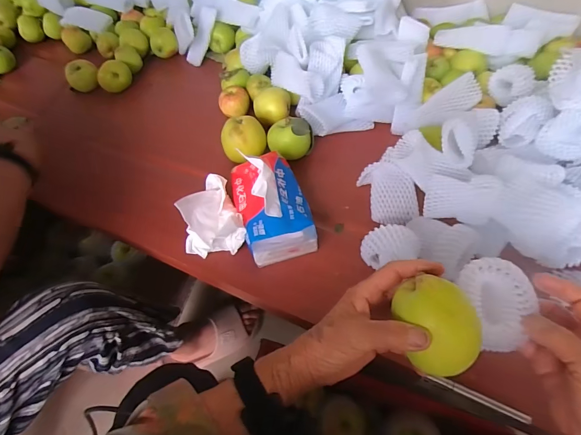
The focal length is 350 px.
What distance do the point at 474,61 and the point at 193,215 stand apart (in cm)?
57.6

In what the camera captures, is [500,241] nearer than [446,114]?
Yes

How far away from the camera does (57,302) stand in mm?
394

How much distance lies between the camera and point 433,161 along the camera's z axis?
17.96 inches

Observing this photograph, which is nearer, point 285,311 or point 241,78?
point 285,311

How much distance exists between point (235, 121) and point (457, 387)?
459 millimetres

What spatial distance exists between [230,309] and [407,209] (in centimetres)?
50.3

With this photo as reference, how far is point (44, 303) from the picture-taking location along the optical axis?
390 mm

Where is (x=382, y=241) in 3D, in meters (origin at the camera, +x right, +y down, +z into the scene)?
(0.107, 0.028, 0.410)

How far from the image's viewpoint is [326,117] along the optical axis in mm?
563

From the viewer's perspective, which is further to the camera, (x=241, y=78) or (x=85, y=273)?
(x=85, y=273)

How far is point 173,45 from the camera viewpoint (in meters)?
0.789

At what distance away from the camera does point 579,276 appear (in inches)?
16.60

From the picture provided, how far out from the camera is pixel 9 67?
2.651 feet

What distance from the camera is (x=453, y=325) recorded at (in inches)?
10.52

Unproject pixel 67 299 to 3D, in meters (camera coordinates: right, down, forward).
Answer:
(-0.262, 0.096, 0.398)

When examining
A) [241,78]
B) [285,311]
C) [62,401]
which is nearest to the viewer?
[285,311]

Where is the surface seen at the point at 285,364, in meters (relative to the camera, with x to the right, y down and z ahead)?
(-0.005, 0.126, 0.296)

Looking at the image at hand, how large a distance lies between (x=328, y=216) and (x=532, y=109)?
0.334 metres

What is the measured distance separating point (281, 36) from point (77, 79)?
43.8 cm

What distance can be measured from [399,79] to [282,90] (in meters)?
0.194

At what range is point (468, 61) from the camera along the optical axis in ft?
2.133

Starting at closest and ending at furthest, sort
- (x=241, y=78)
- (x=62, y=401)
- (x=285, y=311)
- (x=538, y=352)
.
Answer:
(x=538, y=352) → (x=285, y=311) → (x=241, y=78) → (x=62, y=401)
